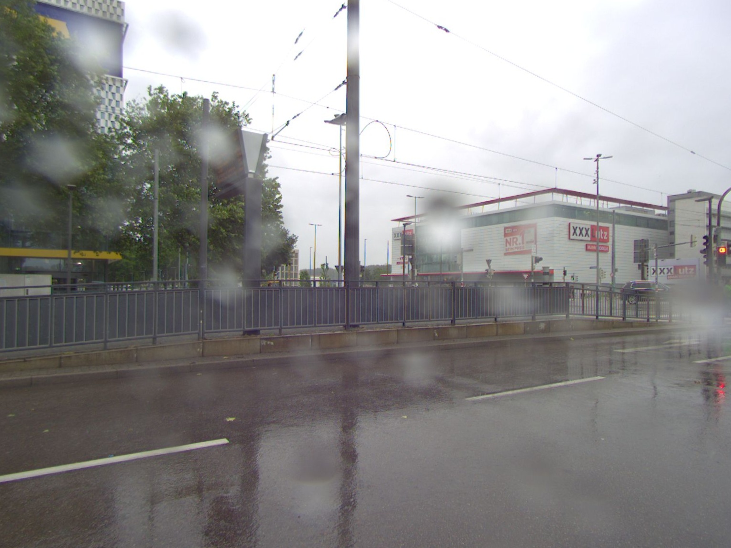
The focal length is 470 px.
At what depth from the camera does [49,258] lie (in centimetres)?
4785

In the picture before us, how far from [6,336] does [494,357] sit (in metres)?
9.64

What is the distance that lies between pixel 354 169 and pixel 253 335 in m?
3.93

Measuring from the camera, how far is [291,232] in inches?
2365

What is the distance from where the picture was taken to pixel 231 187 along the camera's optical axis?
8.90 meters

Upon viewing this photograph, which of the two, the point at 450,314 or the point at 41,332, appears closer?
the point at 41,332

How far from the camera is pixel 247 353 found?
7.79 meters

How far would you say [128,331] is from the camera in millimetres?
6974

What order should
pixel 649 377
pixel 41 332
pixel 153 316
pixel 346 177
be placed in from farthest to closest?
1. pixel 649 377
2. pixel 346 177
3. pixel 153 316
4. pixel 41 332

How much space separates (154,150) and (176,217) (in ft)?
117

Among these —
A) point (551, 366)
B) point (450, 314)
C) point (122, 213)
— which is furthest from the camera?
point (122, 213)

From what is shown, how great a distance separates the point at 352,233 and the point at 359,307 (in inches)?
58.8

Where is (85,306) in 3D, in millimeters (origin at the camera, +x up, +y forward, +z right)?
(-455, 6680, -4105)

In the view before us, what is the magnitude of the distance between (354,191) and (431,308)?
2.98m

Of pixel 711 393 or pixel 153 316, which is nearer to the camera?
pixel 153 316

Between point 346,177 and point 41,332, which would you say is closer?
point 41,332

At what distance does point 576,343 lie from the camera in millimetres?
13277

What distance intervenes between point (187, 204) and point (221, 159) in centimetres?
2778

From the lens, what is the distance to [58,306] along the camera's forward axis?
6515mm

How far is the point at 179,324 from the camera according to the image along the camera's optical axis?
7.43m

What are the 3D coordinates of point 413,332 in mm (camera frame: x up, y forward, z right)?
(-1187, 10014, 988)

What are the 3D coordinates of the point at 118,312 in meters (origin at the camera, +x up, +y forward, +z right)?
(-0.57, 6.95, -3.75)

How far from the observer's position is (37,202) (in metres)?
29.2
